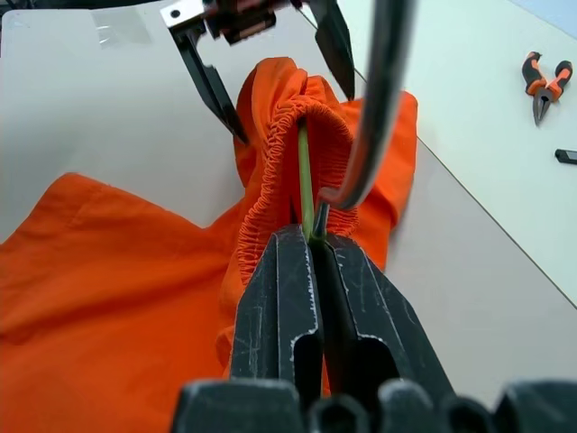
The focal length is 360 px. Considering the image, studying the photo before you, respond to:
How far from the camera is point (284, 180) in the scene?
121mm

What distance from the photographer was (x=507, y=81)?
16.98 inches

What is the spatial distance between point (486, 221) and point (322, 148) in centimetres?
23.3

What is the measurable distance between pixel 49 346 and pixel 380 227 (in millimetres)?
225

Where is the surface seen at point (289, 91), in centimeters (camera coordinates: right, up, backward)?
(0.2, 4.9, -14.3)

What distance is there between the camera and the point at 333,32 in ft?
0.722

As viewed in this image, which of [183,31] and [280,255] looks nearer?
[280,255]

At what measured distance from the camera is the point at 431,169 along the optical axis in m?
0.334

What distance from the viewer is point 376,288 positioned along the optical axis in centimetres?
6.7

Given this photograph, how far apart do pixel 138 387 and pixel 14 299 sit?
0.105m

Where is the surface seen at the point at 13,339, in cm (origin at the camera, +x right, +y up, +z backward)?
(-16.0, -7.5, -20.8)

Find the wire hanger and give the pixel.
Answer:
(379, 100)

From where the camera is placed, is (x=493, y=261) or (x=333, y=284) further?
(x=493, y=261)

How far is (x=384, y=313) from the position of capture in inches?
2.46

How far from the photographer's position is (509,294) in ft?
0.835

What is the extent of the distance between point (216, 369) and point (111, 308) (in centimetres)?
7.8

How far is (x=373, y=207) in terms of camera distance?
0.265 m
